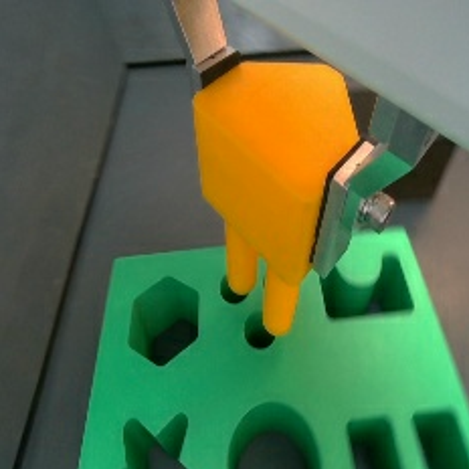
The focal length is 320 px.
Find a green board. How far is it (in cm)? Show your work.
Pixel: (364, 368)
Opposite edges: (96, 373), (455, 373)
Size in pixels = 455 - 96 = 359 px
Actual size: about 22.8 cm
Distance = focal length * actual size / size in pixels = 320 * 22.8 / 359 = 20.3 cm
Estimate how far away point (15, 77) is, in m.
0.293
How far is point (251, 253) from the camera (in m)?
0.182
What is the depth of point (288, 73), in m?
0.144
